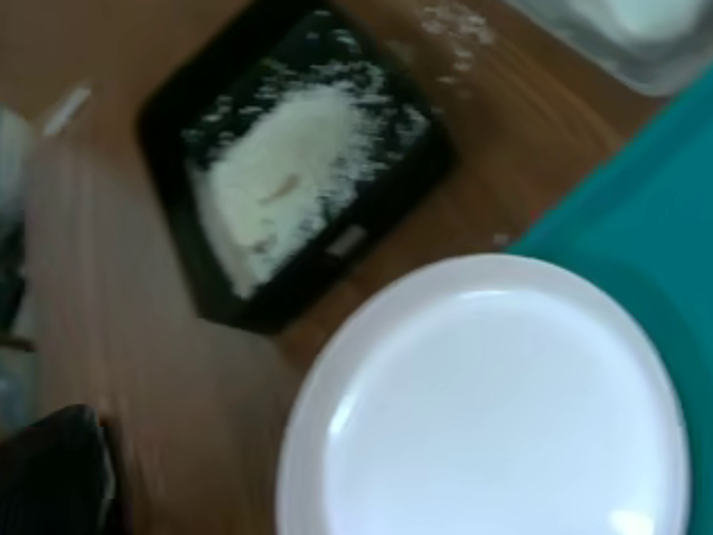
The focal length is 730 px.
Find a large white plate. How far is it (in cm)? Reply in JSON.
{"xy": [486, 466], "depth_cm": 32.4}
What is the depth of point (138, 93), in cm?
70.1
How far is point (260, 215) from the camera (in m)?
0.505
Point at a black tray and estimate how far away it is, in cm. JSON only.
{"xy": [260, 37], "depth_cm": 60.8}
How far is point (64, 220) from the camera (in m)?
0.646
